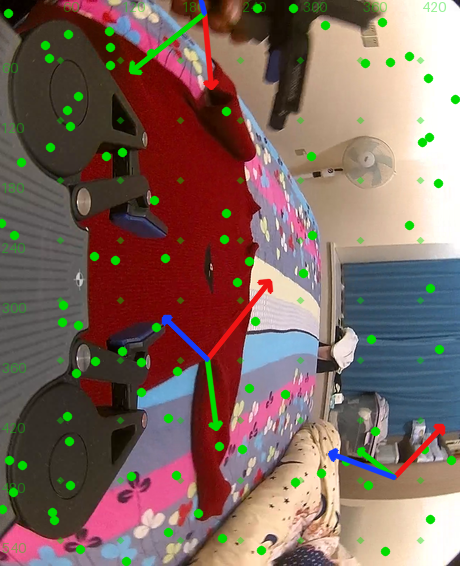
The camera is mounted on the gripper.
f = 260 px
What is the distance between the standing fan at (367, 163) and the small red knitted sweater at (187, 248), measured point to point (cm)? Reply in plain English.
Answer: Just about 186.3 cm.
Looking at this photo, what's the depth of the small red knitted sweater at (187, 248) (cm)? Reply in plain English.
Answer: Roughly 40.7 cm.
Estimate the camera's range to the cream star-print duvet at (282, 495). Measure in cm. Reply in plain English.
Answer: That's 63.7 cm.
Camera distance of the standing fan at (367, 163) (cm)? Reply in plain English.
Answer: It's roughly 163.3 cm from the lens.
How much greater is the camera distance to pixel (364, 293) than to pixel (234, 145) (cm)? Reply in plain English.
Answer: 191.7 cm, approximately.
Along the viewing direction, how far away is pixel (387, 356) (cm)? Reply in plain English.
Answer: I'd estimate 218.0 cm.
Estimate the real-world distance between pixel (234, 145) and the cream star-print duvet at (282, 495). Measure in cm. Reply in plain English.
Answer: About 100.7 cm.
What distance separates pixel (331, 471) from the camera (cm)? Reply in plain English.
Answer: Maybe 94.3 cm.
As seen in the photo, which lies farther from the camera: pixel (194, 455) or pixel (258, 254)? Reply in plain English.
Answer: Pixel (258, 254) is more distant.
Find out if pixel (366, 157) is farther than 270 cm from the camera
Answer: No
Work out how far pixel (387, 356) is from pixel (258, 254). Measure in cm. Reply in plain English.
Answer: Around 227.8 cm, point to point.
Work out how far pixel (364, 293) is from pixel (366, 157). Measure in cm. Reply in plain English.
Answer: Close to 136.6 cm.
